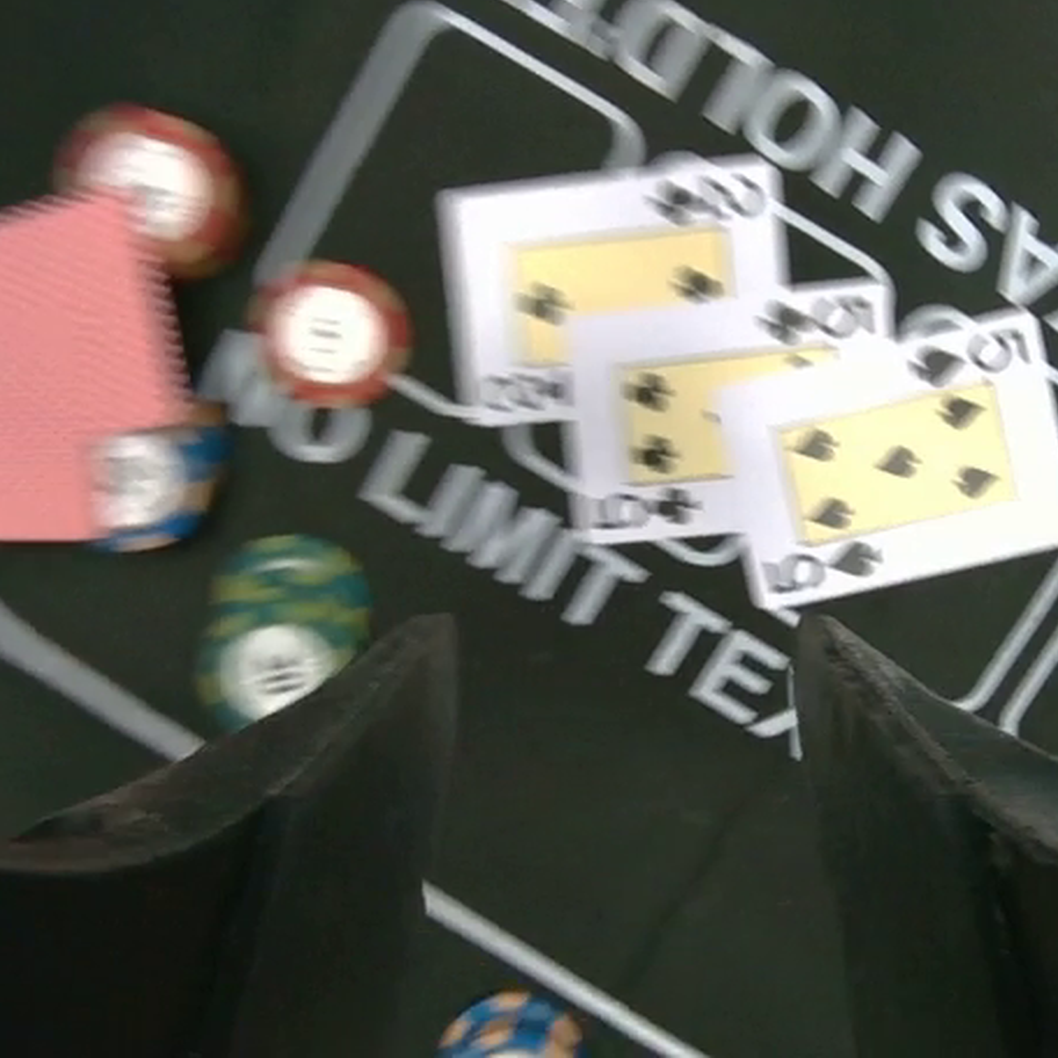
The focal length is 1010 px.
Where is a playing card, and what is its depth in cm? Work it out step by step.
Location: (571, 247)
Edges: (451, 312), (785, 268)
Span in the image = √((785 - 451)² + (312 - 268)²) = 337 px
True span ≈ 9.1 cm
Depth = focal length × true span / span in the image = 1010 × 9.1 / 337 = 27.3 cm
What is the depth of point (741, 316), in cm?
27.0
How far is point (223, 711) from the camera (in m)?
0.28
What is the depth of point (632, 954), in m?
0.29
